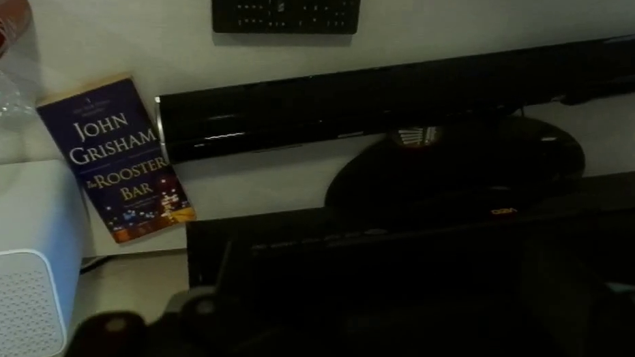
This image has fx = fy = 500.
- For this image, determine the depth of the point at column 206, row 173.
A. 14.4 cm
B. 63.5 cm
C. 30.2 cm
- B.
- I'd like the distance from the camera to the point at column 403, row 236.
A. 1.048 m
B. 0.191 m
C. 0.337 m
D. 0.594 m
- D.
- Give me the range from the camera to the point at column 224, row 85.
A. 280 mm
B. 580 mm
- B.
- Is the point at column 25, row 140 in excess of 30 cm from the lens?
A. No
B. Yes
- B.
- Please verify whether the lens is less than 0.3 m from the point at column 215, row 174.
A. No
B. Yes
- A.
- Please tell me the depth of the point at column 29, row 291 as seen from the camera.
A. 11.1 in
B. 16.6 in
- B.
